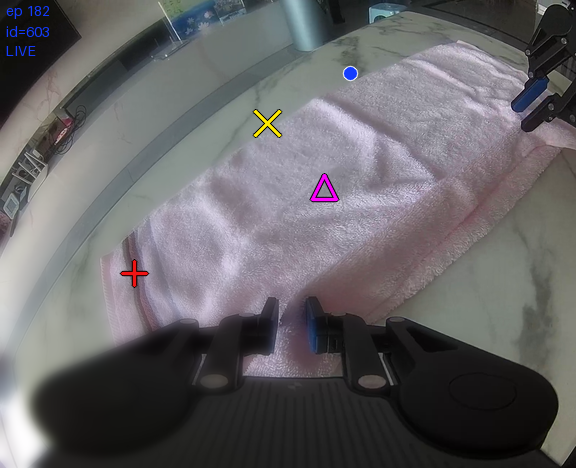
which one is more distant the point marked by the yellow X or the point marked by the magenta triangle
The point marked by the yellow X.

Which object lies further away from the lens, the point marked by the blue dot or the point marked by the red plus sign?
The point marked by the blue dot.

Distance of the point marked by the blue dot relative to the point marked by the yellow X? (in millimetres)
Approx. 128 millimetres.

